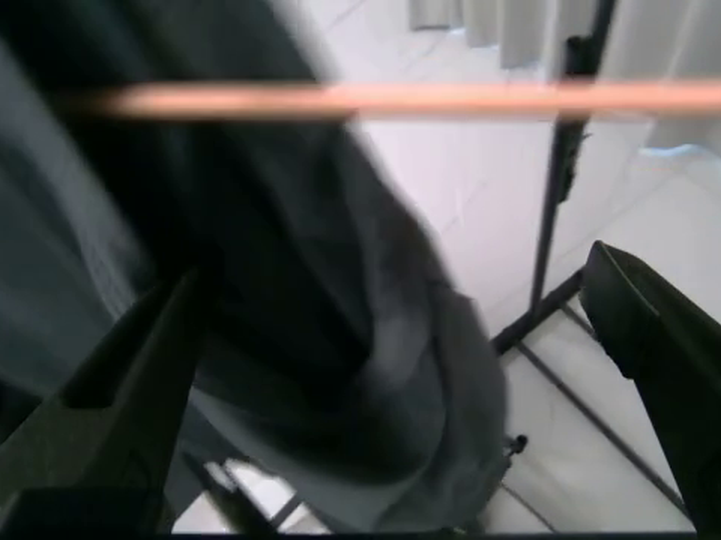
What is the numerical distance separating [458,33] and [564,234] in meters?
0.886

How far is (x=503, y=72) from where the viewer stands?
1.570 metres

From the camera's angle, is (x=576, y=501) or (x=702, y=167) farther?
(x=702, y=167)

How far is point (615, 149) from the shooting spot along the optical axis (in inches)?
52.83

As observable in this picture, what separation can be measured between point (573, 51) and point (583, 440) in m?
0.796

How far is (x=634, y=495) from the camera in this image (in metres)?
0.939

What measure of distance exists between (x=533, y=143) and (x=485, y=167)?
0.158 m

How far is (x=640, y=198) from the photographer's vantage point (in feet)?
4.112

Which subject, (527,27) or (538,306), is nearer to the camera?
(538,306)

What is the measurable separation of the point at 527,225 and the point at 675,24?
0.563m

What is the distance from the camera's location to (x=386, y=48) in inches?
69.59

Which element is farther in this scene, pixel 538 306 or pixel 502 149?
pixel 502 149

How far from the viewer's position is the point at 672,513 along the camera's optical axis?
35.81 inches

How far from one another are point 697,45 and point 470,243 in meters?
0.671

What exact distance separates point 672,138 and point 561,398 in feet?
2.536

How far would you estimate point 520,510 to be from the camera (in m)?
0.973

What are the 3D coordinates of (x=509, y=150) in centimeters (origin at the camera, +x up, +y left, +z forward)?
(35.1, -43.8, 142.0)

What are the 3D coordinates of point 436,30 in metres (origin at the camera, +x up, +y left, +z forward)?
(0.864, -0.273, 1.743)

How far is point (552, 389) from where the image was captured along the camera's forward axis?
1.072 meters

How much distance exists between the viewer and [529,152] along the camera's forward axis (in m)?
1.402

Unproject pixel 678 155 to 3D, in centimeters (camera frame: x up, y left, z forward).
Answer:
(30.9, -85.3, 128.6)
